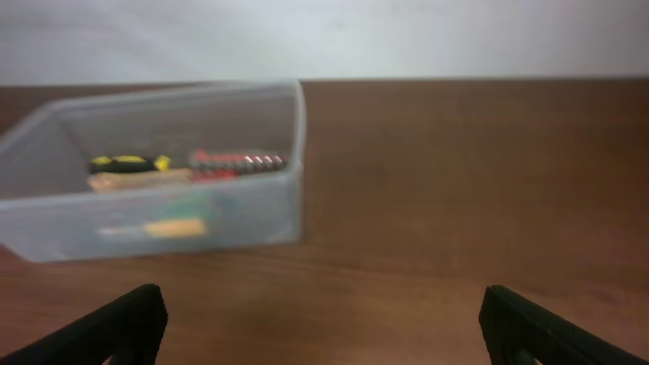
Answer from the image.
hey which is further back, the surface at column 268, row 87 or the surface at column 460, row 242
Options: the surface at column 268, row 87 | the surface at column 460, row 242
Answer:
the surface at column 268, row 87
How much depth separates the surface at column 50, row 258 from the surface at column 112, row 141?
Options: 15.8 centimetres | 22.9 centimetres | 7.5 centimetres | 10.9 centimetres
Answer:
10.9 centimetres
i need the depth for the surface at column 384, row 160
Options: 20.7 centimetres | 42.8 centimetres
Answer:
42.8 centimetres
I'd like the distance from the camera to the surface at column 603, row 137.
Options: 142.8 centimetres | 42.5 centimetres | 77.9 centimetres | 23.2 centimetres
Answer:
42.5 centimetres
